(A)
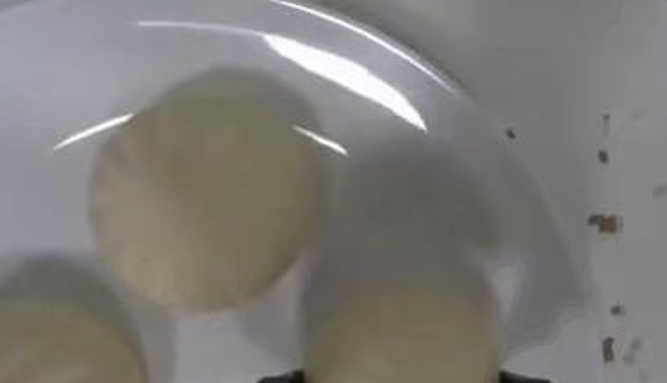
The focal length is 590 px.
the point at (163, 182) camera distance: 21.2 centimeters
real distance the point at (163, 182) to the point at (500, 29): 15.2 centimeters
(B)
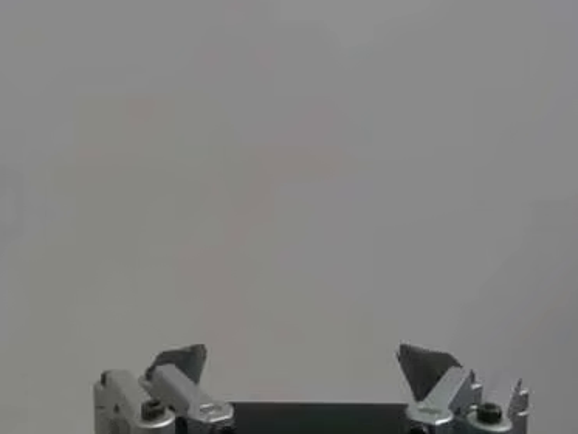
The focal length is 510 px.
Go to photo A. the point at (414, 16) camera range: 25.0 centimeters
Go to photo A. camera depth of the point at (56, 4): 22.5 centimeters
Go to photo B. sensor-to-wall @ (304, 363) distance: 41.7 centimeters
